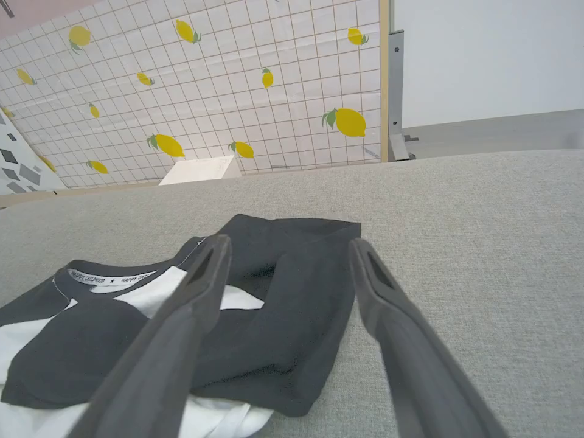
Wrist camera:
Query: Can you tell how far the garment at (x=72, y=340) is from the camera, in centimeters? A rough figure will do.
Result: 22 cm
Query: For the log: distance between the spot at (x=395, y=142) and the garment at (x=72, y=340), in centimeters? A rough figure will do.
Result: 93 cm
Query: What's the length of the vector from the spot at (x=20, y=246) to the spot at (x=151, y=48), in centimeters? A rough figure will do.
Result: 61 cm
